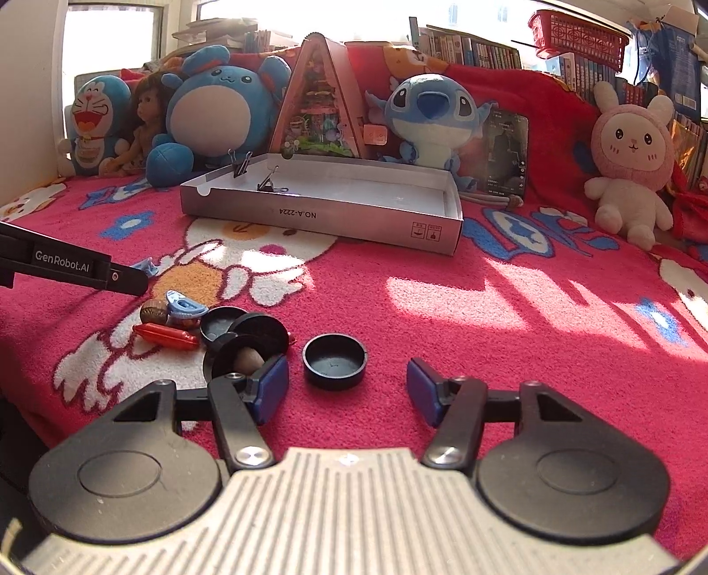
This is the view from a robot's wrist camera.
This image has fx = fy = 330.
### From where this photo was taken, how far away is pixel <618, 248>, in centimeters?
approx. 34 cm

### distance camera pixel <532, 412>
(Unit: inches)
approx. 3 in

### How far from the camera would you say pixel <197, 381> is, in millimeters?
approx. 151 mm

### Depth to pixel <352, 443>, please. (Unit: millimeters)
approx. 131 mm

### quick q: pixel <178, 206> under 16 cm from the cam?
no

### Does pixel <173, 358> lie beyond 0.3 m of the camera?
no

